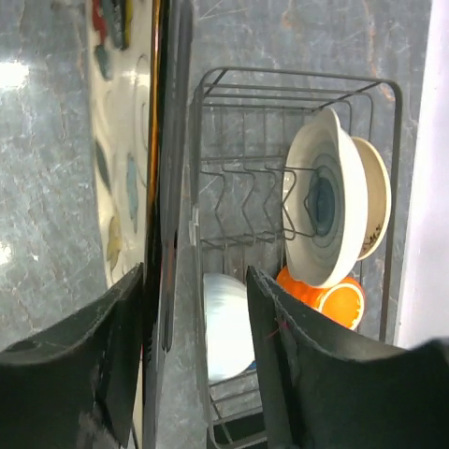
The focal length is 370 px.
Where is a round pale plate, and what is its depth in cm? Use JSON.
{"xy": [321, 259], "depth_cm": 41.4}
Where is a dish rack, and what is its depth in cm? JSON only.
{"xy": [248, 112], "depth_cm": 46.9}
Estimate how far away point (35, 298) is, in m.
0.406
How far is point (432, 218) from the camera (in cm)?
61.0
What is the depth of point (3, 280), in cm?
39.0
